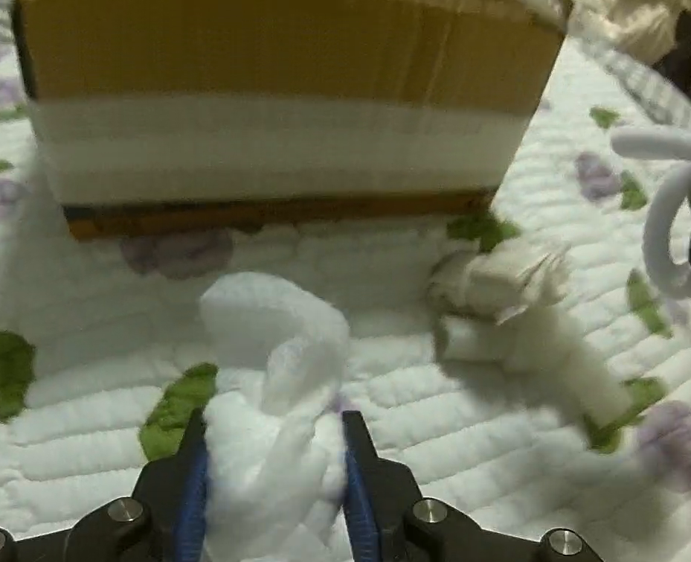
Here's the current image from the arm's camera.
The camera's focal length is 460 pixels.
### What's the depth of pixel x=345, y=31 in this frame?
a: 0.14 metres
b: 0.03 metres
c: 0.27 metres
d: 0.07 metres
a

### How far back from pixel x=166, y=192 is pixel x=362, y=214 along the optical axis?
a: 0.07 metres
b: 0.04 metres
b

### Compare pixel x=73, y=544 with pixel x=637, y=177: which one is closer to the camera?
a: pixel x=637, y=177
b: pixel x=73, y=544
b

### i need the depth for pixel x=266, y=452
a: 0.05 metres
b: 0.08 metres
b

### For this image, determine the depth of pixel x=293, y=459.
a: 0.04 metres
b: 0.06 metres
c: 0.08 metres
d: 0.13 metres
c

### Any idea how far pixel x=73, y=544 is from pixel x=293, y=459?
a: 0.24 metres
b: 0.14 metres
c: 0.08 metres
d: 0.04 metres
d

